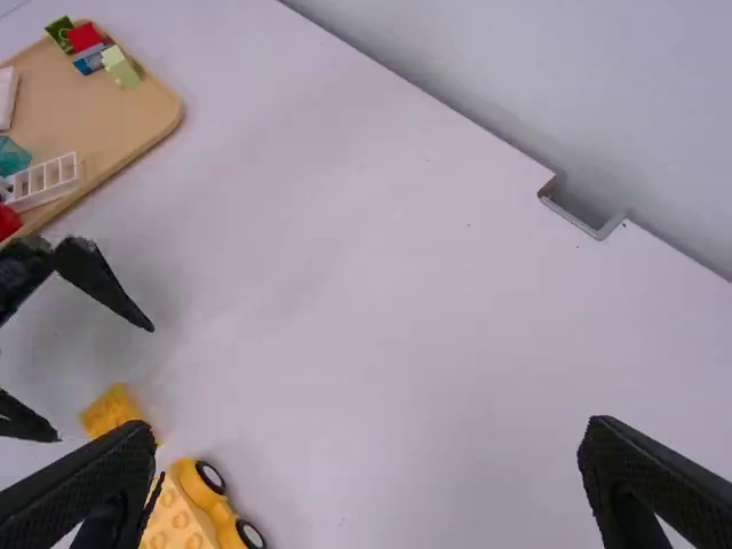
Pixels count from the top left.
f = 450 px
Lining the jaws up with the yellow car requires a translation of 10.7 cm to the left and 17.2 cm down.
